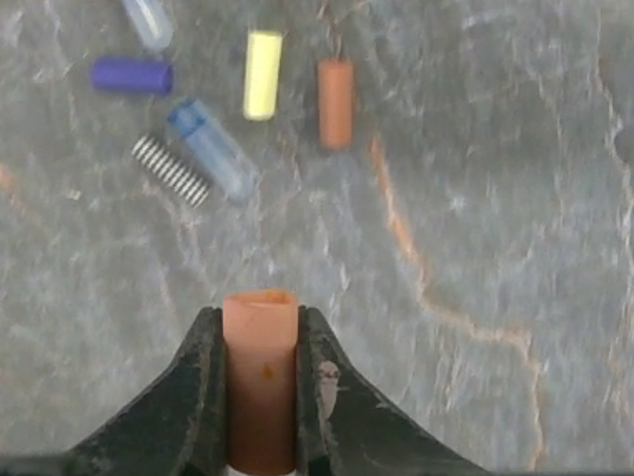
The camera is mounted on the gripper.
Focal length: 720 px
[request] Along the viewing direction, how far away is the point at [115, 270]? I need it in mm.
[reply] Approximately 322 mm.
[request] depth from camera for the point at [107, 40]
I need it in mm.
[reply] Approximately 277 mm.
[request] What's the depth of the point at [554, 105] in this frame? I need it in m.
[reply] Approximately 0.261 m.
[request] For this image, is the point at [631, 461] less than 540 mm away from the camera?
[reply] Yes.
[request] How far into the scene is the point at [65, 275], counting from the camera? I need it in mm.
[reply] Approximately 328 mm.
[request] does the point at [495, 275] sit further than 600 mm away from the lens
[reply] No.
